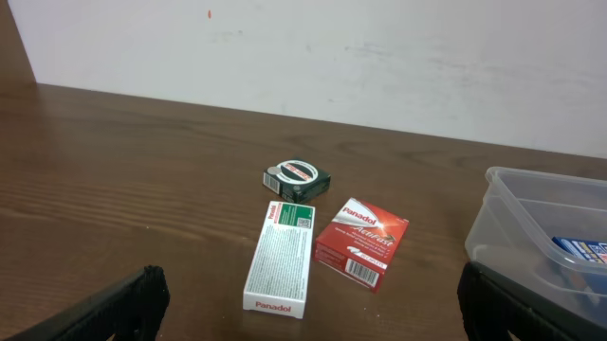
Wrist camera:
The container @ [542, 206] lies at roughly thirty-four centimetres from the camera.
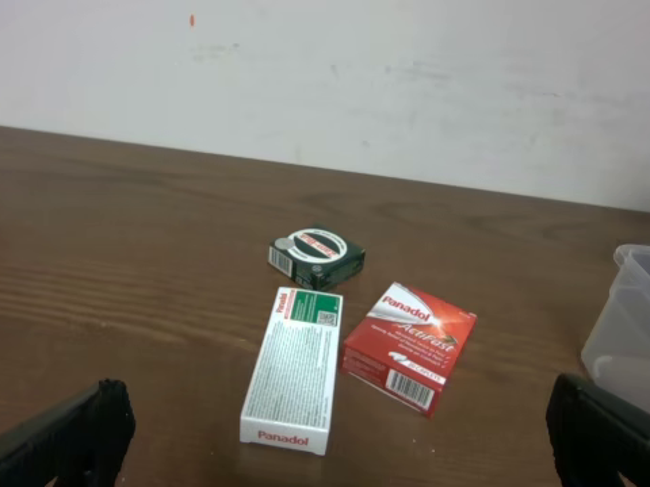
The white panadol box lies at roughly twenty-five centimetres from the camera.
